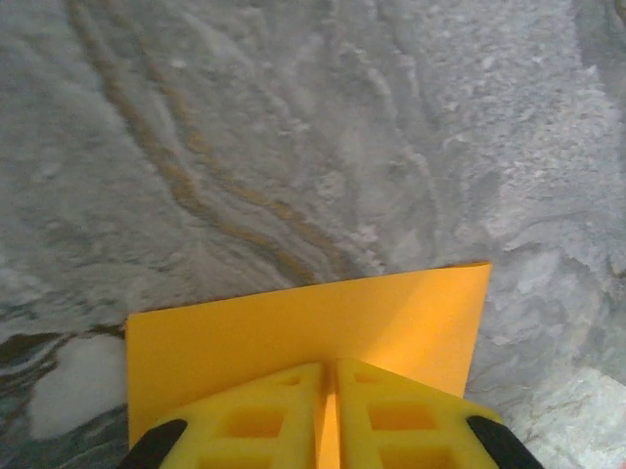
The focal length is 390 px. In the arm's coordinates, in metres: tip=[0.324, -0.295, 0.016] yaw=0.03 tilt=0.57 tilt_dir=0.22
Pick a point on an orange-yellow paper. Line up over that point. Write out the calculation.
Orange-yellow paper: pixel (409, 322)
Going straight down, the gripper lands at: (323, 379)
Error right in the image ≈ 0.025 m
Error up in the image ≈ 0.008 m
Image right, in the arm's axes = (cos(yaw), sin(yaw)) = (cos(0.03), sin(0.03)) = (1.000, 0.030)
Image up, in the arm's axes = (-sin(yaw), cos(yaw)) = (-0.030, 1.000)
Move = error right · image right + error up · image up = 0.025 · (1.000, 0.030) + 0.008 · (-0.030, 1.000) = (0.025, 0.009) m
Goal = tip + move = (0.324, -0.295) + (0.025, 0.009) = (0.349, -0.286) m
Length of the move = √(0.025² + 0.009²) = 0.027 m
Lined up already (within 0.02 m)? 0.027 ≥ 0.02, so no
